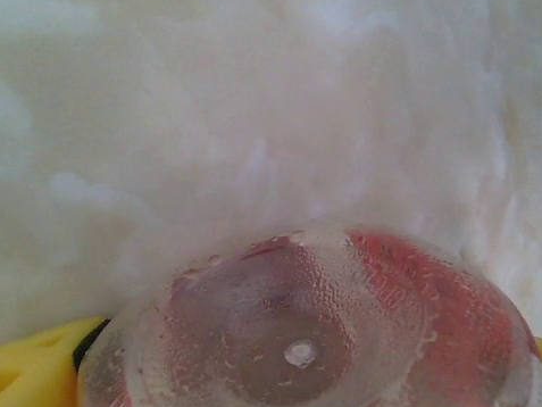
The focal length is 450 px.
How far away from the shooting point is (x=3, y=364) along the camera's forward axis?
0.076 m

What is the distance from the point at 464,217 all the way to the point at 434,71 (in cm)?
4.6

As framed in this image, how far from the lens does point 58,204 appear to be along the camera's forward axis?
86 mm

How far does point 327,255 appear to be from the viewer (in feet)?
0.258

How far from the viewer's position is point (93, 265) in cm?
9.2

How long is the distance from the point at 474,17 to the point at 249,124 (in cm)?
7.1

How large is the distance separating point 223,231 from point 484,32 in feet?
0.296

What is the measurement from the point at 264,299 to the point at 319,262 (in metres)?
0.011

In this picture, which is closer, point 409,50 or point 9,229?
point 9,229

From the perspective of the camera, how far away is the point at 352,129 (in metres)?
0.109

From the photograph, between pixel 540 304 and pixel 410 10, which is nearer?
pixel 410 10

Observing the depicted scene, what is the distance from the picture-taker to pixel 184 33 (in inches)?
3.44

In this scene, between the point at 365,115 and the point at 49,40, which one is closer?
the point at 49,40

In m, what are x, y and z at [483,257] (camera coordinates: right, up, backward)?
(0.069, -0.018, -0.142)

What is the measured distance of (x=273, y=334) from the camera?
7.0cm

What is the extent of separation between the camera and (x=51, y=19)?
78mm

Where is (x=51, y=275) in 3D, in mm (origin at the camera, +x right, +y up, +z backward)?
(-42, -14, -89)

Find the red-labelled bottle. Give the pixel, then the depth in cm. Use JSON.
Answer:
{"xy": [308, 348], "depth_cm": 6.7}
